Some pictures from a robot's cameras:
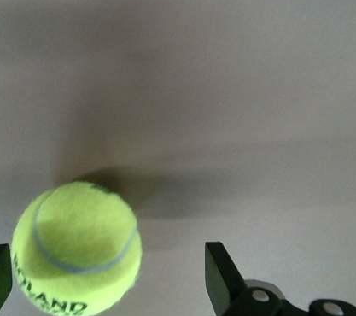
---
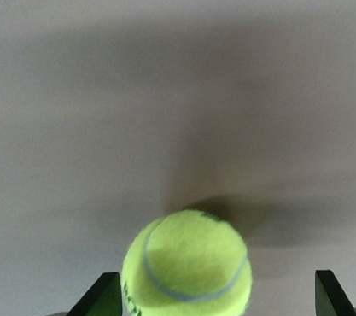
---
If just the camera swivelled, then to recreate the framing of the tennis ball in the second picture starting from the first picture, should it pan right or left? left
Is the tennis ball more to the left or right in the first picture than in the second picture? left
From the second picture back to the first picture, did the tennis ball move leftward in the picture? yes
